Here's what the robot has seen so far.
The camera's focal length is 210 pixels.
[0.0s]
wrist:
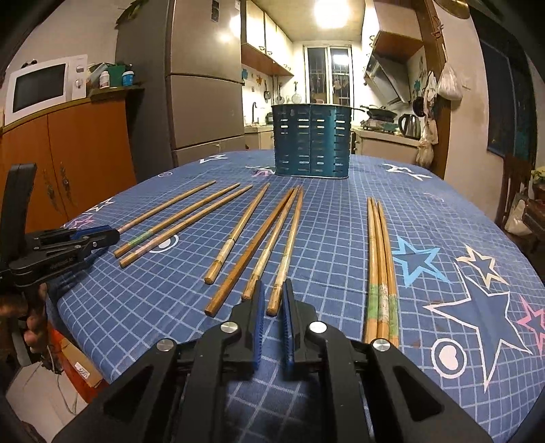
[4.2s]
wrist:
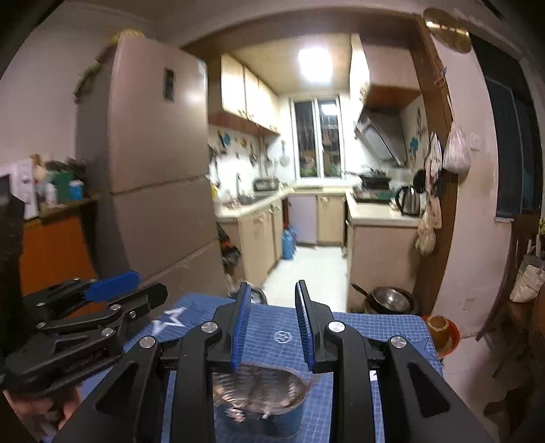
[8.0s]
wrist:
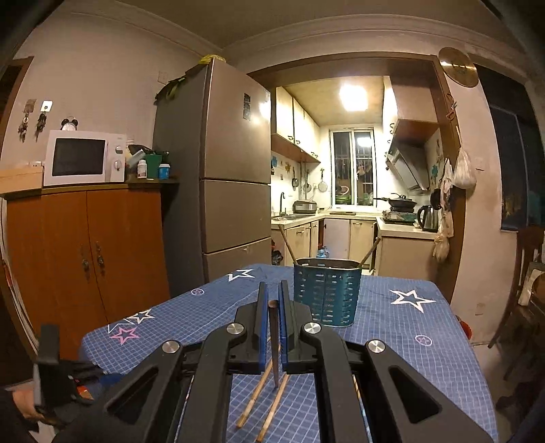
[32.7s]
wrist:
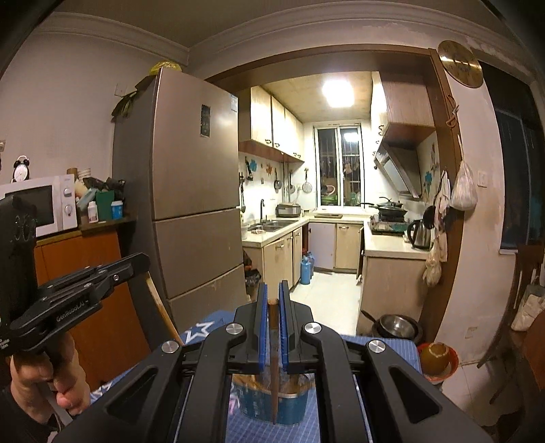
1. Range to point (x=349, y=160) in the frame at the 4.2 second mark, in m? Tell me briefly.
The depth is 2.884 metres.
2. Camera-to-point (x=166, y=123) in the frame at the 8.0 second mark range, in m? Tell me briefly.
The depth is 1.080 metres.
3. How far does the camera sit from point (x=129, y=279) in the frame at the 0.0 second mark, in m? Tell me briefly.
The depth is 0.144 metres.
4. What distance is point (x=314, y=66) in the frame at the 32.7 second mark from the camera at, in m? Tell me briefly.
Estimated at 1.087 metres.
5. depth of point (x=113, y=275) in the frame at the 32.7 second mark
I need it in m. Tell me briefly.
Somewhere near 0.130 metres.
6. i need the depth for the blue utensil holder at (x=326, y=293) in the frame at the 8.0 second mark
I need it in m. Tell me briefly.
Estimated at 0.422 metres.
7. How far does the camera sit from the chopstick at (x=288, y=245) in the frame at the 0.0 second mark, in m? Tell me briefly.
Roughly 0.179 metres.
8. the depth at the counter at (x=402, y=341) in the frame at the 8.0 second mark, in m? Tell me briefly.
About 0.328 metres.
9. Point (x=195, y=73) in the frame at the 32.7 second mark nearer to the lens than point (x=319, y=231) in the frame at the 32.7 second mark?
Yes
